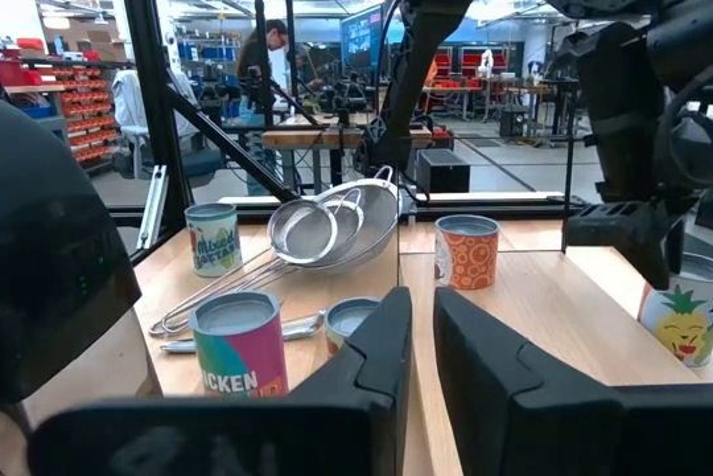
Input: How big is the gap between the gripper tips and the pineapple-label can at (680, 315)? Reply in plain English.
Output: About 14.4 inches.
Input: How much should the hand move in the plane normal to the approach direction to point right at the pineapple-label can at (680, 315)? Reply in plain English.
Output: You'd move 9.7 inches to the right and 5.4 inches down.
